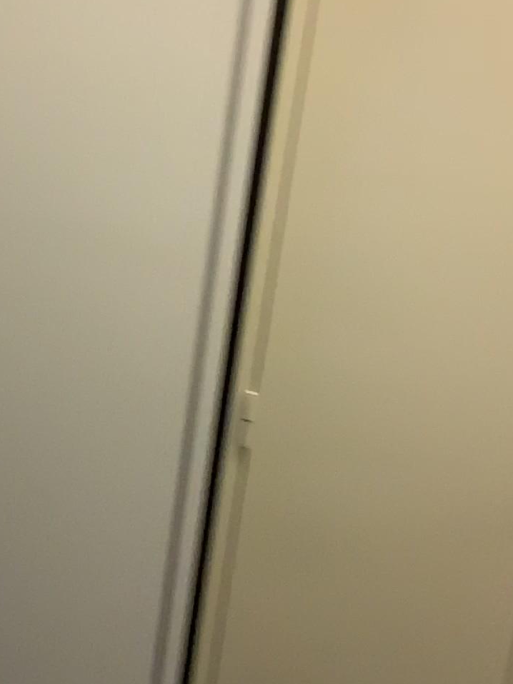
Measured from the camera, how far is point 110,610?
1.82 metres

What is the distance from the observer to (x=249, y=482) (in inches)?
69.6

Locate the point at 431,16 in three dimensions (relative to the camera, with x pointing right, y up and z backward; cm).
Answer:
(24, 44, -155)

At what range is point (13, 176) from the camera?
1.60m

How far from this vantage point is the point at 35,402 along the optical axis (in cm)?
171

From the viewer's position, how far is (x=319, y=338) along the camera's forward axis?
1.70m

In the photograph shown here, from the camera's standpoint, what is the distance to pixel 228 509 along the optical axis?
177 centimetres

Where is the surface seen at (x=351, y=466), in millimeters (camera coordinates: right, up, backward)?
(142, -187, -1760)

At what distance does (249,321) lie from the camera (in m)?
1.69

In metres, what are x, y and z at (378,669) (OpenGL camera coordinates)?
(0.19, -0.52, -1.87)

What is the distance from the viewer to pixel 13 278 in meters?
1.65

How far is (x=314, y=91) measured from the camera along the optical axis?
1.58 m
